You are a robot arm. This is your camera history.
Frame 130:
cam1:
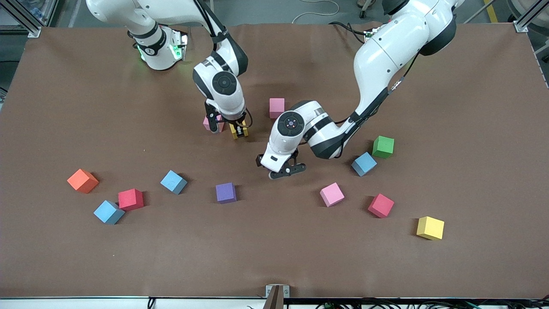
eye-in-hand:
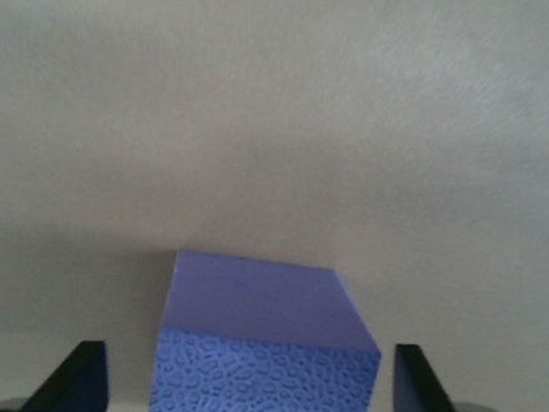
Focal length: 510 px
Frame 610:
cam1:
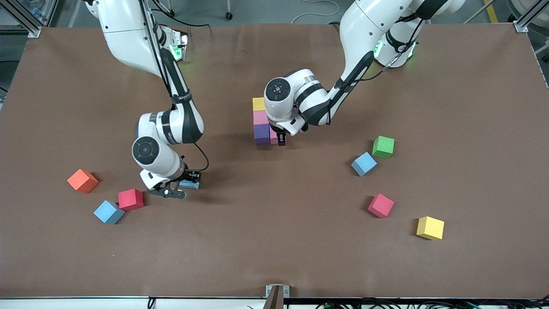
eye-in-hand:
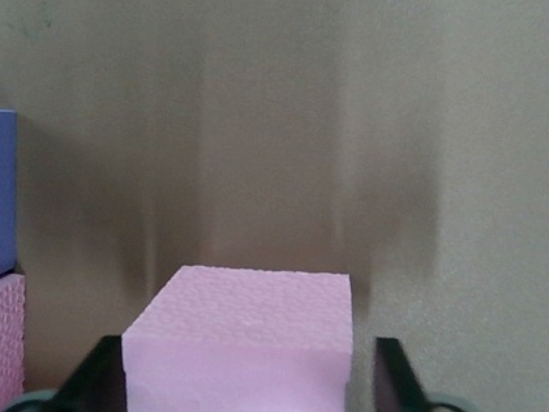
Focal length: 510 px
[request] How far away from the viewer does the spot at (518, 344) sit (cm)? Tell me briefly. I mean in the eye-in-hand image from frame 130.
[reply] Roughly 21.2 cm.
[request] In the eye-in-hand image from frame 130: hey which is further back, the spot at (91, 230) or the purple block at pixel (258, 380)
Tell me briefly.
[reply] The spot at (91, 230) is farther.
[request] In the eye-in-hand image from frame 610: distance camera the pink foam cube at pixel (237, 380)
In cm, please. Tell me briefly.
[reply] About 12.8 cm from the camera.
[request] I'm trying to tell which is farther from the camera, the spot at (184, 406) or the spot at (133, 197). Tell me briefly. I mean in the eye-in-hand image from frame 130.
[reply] The spot at (133, 197) is farther.
